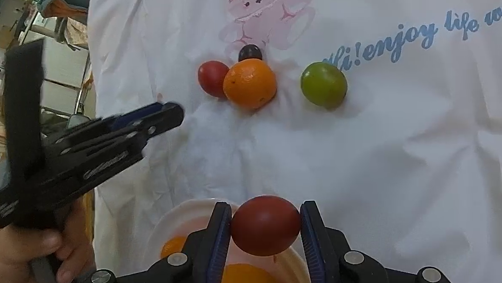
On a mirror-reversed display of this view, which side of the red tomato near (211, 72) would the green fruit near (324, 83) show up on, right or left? Left
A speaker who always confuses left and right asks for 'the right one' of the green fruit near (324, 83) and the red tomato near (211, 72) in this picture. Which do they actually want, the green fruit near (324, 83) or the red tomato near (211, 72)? The red tomato
